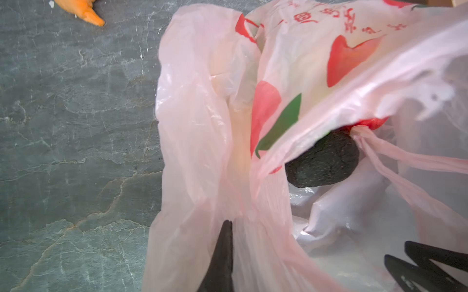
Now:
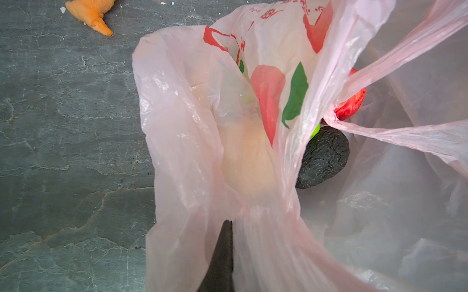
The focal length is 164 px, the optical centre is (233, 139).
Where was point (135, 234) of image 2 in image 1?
[155, 214]
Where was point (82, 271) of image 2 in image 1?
[113, 249]
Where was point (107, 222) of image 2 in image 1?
[128, 206]
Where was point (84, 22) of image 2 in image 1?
[75, 15]
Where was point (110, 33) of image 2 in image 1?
[102, 23]
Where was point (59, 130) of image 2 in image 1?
[70, 126]
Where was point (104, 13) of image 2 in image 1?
[92, 2]
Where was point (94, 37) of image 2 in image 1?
[87, 29]
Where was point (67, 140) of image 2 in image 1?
[80, 134]
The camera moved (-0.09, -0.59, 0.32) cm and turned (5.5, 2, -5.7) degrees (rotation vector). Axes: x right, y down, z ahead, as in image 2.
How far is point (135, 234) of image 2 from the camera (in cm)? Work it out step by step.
Same point in image 1: (155, 214)
Lens distortion: small, but non-square pixels can throw off triangulation
Depth by eye ≈ 17.5 cm
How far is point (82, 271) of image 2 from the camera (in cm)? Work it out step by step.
Same point in image 1: (113, 249)
Lens distortion: small, but non-square pixels can throw off triangulation
Depth by eye ≈ 16.0 cm
